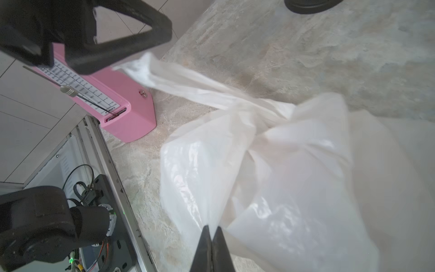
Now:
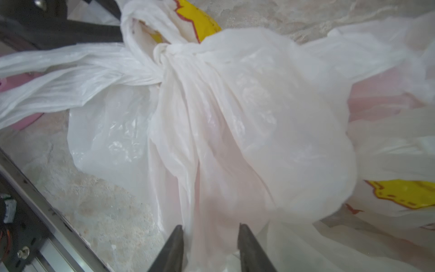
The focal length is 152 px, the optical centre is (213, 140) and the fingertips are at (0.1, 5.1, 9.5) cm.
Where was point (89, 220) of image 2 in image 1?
[172, 270]
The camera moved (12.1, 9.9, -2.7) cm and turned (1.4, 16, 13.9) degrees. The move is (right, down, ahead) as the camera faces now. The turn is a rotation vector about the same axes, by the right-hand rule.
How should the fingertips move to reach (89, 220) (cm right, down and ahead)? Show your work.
In image 1: (172, 270)
Lens distortion: small
Corrected for the turn = (172, 270) rotated by (-1.4, -16, -13.9) degrees = (159, 301)
Shift in y = 301 - 220 = 81 px
Pixels from centre = 301 - 140 = 161 px
Depth = (focal length × move down - pixels from centre × move ahead) / shift = (152 × 9.9 - 161 × (-2.7)) / 81 = (1504.8 - (-434.7)) / 81 = 1939.5 / 81 = 23.9 cm
Right of the camera ≈ -19.4 cm
Down from the camera ≈ 11.8 cm
From the fingertips = (right, down, depth) - fingertips = (-19.4, 11.8, 23.9) - (0.1, 5.1, 9.5) = (-19.5, 6.7, 14.4) cm
Between the fingers? no
